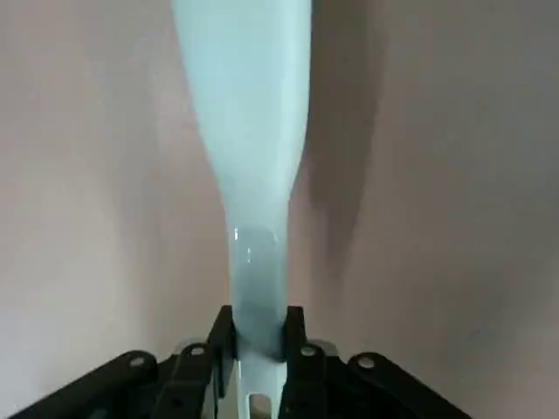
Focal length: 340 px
Depth estimate for the brush at pixel [249, 104], please. Report lengths in cm. Return JSON.
=> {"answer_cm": 10.0}
How far back from the surface at [412, 66] is the surface at [59, 304] along the optical axis? Report lengths in cm. Return JSON.
=> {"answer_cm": 13.1}
Has the surface at [405, 77] got more than 9 centimeters of space between it and the camera? Return JSON.
=> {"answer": true}
which is deeper the surface at [248, 137] or the surface at [178, 85]
Return JSON.
=> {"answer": "surface at [178, 85]"}
Please report the distance between the lens and the surface at [175, 37]. Report lengths in cm. Return JSON.
=> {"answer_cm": 18.7}
what depth is the surface at [403, 266] at
Report lengths in cm. Return JSON.
=> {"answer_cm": 24.4}
